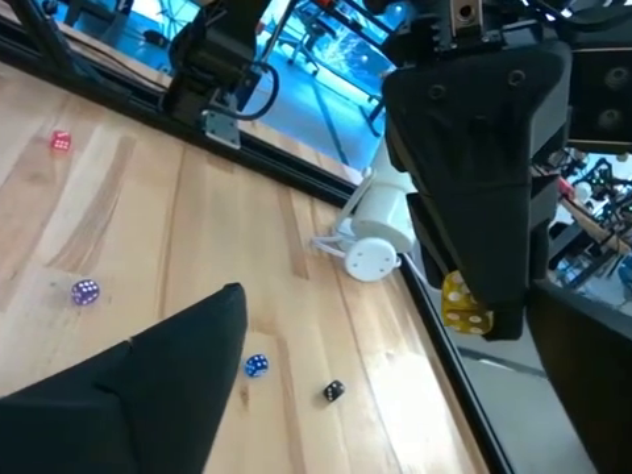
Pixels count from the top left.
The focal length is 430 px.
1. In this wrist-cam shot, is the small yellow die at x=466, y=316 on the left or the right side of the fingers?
right
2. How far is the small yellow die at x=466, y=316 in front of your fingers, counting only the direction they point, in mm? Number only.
8
